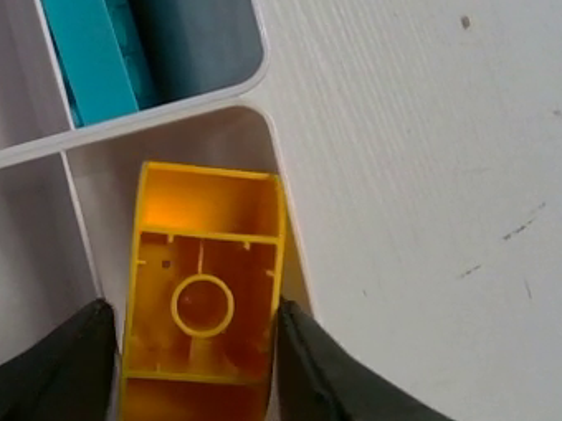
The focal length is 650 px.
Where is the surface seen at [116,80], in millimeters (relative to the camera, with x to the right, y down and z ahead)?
(-51, -40, 197)

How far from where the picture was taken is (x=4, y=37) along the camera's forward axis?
0.257 meters

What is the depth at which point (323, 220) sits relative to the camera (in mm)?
312

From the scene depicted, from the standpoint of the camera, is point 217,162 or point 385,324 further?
point 385,324

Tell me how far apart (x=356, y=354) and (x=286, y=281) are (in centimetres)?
16.4

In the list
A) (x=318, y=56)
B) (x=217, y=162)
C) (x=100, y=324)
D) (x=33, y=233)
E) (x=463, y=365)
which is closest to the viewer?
(x=100, y=324)

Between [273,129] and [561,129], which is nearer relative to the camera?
[273,129]

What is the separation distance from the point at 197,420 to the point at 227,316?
0.025 meters

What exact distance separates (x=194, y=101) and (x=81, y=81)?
5.4 cm

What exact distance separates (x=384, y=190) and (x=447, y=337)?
8.3cm

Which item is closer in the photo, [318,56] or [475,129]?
[318,56]

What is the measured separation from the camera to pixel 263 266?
14.4cm

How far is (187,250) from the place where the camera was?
0.477ft

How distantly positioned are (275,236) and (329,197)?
0.566 ft

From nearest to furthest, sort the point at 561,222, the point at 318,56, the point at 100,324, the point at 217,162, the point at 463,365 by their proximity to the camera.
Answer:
the point at 100,324, the point at 217,162, the point at 318,56, the point at 463,365, the point at 561,222

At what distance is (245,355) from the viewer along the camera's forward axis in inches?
5.63

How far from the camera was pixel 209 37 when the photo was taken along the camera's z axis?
0.182 meters

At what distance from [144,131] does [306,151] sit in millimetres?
152

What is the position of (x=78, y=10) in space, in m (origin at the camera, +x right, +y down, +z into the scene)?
(-0.061, -0.060, 0.192)

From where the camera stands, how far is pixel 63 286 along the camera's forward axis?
0.856ft

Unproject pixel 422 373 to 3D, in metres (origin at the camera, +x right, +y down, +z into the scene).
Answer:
(0.071, 0.083, 0.331)

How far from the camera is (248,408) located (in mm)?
144

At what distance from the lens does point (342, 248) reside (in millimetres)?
316
